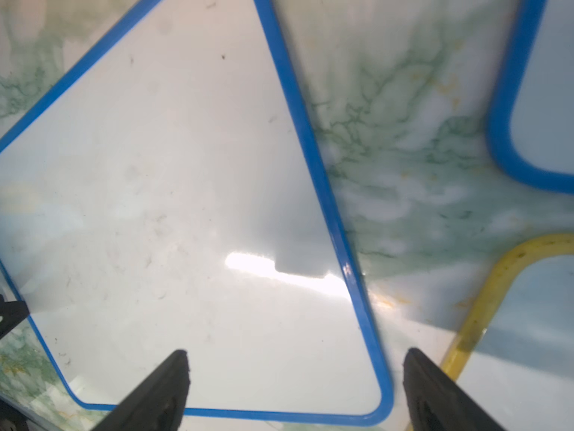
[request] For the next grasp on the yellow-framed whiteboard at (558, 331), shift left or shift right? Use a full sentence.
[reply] To center on the yellow-framed whiteboard at (558, 331), the arm must translate right.
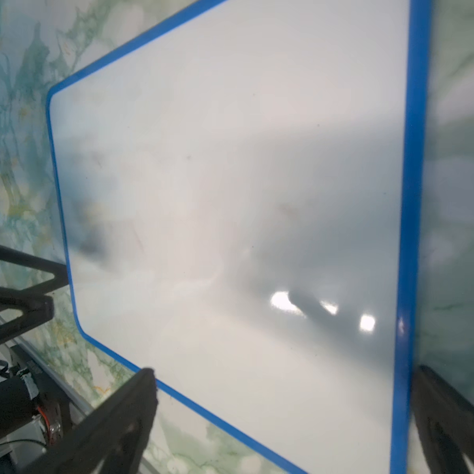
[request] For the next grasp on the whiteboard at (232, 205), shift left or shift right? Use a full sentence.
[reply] To center on the whiteboard at (232, 205), the arm must translate left.
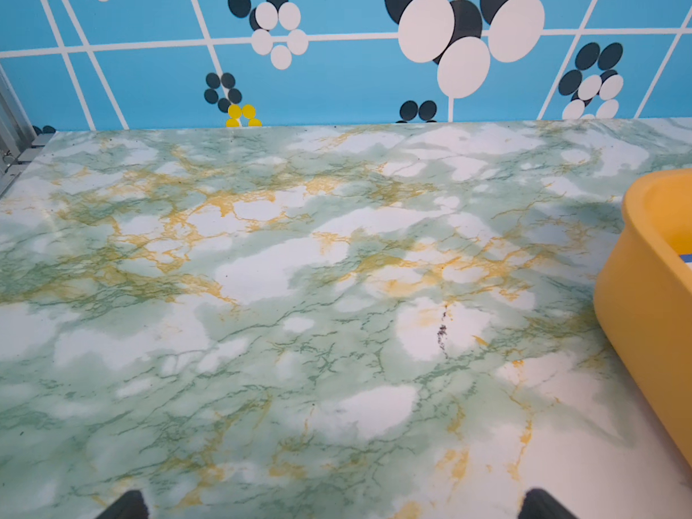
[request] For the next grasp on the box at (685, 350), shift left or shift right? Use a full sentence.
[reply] To center on the box at (685, 350), the arm must translate right.
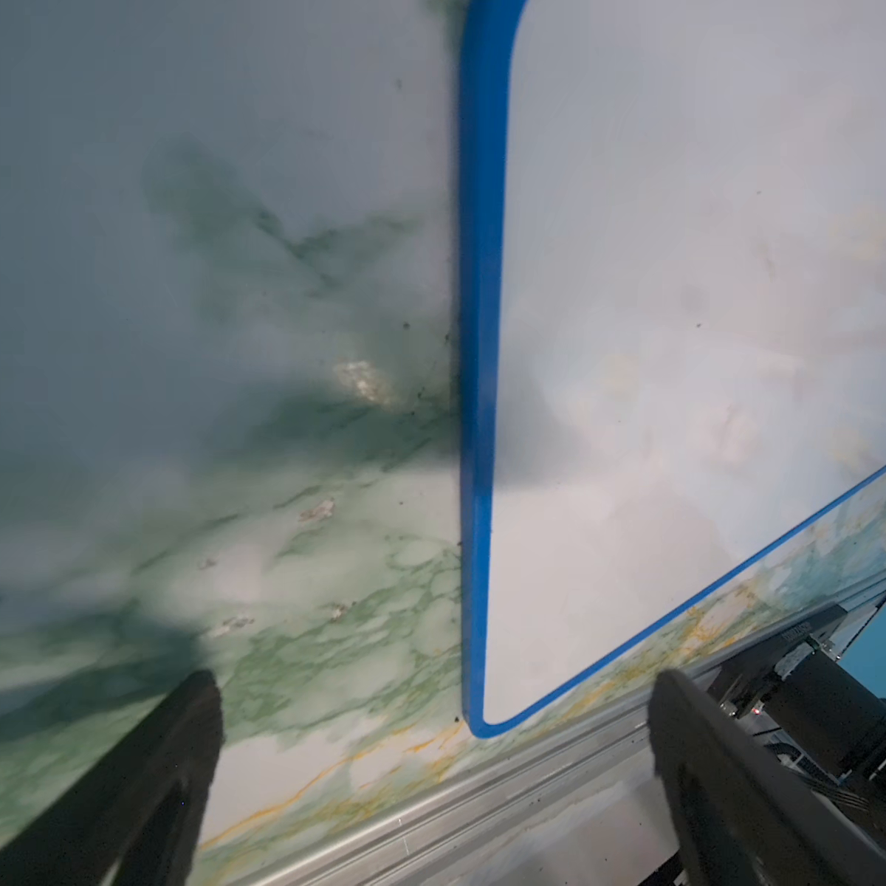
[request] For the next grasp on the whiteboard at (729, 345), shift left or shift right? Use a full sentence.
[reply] To center on the whiteboard at (729, 345), the arm must translate right.
